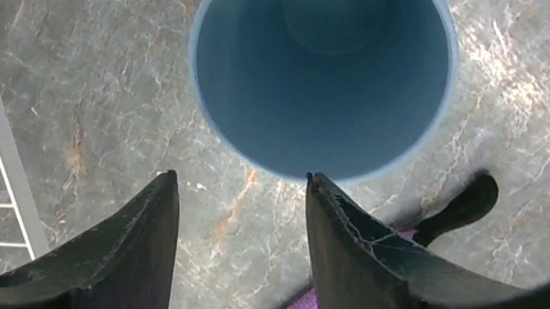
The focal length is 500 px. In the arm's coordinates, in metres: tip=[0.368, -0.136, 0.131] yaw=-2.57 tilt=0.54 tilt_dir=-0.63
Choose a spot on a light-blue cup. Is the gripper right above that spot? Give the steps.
Light-blue cup: at (326, 48)
Where the gripper would land: (252, 167)
Gap right in the image ~ 0.016 m
Gap up in the image ~ 0.018 m
Image right, in the arm's axes = (cos(yaw), sin(yaw)) = (cos(-2.57), sin(-2.57)) = (-0.841, -0.541)
Image up, in the arm's axes = (-sin(yaw), cos(yaw)) = (0.541, -0.841)
Move = gap right * image right + gap up * image up = 0.016 * (-0.841, -0.541) + 0.018 * (0.541, -0.841) = (-0.004, -0.024) m
New position = tip + move = (0.368, -0.136) + (-0.004, -0.024) = (0.364, -0.160) m
Length of the move = sqrt((-0.004)**2 + (-0.024)**2) = 0.024 m
Lined up (within 0.02 m)? 0.024 >= 0.02, so no
